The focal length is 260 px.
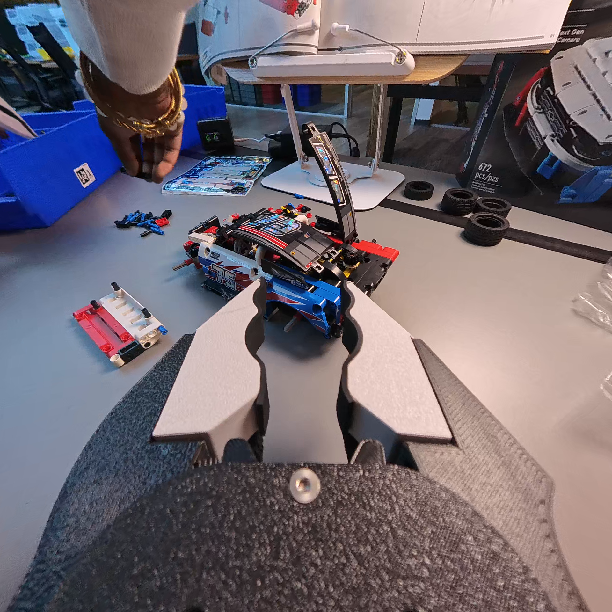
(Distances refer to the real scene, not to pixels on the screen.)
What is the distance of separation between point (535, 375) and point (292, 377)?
187mm

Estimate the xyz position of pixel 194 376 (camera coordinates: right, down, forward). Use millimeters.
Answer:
(-33, 21, 77)

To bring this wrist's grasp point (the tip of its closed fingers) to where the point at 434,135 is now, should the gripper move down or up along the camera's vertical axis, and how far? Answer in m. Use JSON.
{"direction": "up", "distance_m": 1.888}

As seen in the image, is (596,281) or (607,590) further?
(596,281)

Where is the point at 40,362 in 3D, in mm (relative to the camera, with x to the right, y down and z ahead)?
(-237, 50, 229)

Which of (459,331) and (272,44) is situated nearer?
(459,331)

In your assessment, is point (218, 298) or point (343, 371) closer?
point (343, 371)

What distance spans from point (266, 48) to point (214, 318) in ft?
1.313

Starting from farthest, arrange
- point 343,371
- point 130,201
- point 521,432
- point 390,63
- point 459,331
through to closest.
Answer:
point 130,201
point 390,63
point 459,331
point 521,432
point 343,371

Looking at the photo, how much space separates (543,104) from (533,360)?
1.020 ft

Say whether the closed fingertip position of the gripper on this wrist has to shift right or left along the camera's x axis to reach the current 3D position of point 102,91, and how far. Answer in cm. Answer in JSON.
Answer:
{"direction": "left", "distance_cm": 19.7}

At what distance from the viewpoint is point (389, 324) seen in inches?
3.93

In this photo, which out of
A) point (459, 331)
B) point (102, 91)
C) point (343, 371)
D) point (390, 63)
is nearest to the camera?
point (343, 371)

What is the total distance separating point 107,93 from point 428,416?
14.70 inches

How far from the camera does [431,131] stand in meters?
2.980

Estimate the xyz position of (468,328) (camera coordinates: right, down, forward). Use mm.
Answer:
(145, 20, 230)

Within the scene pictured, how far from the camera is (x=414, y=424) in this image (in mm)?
65

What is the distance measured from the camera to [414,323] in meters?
0.237

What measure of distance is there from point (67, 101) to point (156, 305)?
4.815m

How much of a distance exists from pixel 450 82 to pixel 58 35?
458.4cm

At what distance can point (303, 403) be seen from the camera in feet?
0.629

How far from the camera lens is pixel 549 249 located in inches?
11.83

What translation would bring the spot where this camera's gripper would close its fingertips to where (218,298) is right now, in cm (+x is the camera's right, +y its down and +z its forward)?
(-9.3, 0.6, 12.1)

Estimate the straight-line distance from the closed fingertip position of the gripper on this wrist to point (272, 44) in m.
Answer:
0.355

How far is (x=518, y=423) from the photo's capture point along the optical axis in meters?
0.174

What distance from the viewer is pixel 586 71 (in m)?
0.268

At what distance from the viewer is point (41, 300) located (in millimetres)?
286
